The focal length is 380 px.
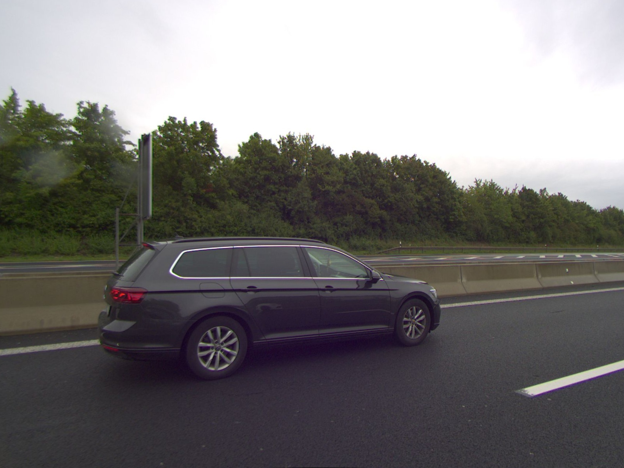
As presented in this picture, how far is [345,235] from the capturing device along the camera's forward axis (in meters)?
44.1

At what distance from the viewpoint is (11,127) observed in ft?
94.2

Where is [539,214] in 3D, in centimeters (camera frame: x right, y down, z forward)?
(4258, -357, 7102)

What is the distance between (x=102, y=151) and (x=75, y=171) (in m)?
4.49

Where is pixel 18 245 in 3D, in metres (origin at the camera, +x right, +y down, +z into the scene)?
(-19.80, 0.72, 26.41)

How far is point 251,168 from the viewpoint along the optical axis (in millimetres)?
39500

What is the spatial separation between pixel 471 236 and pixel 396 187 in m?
16.6

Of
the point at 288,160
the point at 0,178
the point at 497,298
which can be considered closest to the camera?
the point at 497,298

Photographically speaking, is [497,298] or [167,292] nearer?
[167,292]

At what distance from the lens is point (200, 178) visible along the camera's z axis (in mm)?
37871

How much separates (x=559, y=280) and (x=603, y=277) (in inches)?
116

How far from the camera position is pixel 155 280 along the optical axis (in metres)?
3.88

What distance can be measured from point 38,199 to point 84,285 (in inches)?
1225

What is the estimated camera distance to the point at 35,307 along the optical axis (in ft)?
19.7

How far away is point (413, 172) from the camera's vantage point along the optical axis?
53.1m

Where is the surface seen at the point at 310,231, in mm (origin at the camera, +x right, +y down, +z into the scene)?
(-152, -212, 40523)

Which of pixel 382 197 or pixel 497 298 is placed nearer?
pixel 497 298

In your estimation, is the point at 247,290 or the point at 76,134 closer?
the point at 247,290

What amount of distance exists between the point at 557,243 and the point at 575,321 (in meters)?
80.9

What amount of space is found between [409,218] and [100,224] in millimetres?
35883

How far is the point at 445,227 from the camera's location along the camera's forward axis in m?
57.3

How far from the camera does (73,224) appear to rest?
3003cm

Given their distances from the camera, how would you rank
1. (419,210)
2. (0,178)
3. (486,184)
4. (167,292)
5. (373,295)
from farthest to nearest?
1. (486,184)
2. (419,210)
3. (0,178)
4. (373,295)
5. (167,292)
